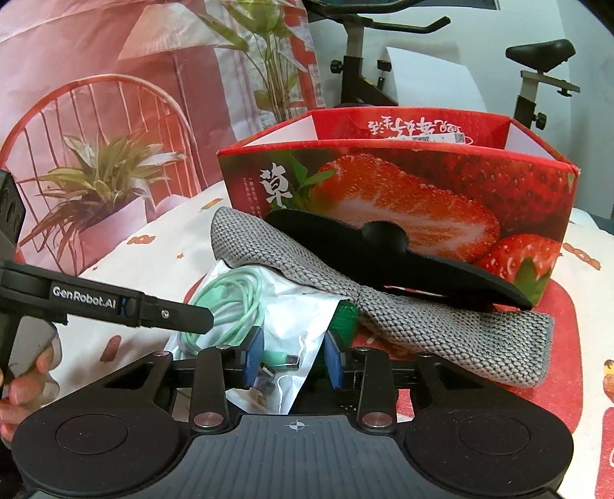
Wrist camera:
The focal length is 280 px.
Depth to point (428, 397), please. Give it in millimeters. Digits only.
62
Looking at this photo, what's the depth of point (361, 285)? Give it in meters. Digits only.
0.205
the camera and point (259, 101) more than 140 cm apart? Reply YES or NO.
NO
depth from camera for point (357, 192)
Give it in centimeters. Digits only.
20.8
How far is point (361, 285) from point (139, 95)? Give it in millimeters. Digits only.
495
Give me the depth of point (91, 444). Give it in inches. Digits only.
1.5
